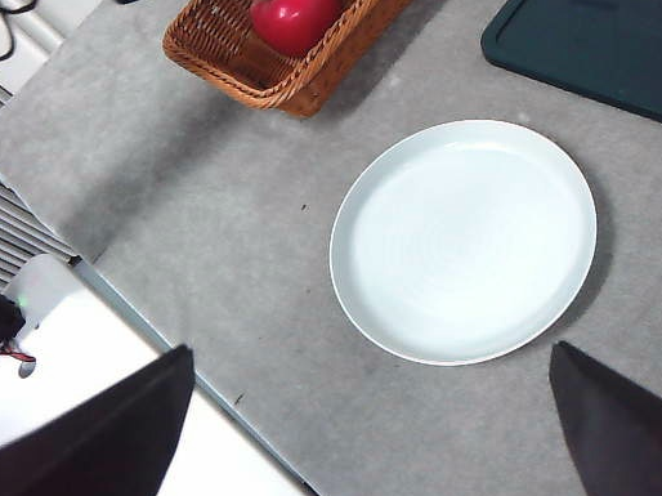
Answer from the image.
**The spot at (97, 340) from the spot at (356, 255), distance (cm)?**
25 centimeters.

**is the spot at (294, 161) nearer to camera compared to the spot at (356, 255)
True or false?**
False.

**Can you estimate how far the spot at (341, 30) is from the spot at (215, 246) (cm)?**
21 centimeters.

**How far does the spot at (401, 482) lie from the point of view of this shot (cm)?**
36 centimeters.

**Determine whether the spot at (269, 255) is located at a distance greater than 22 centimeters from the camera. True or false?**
True.

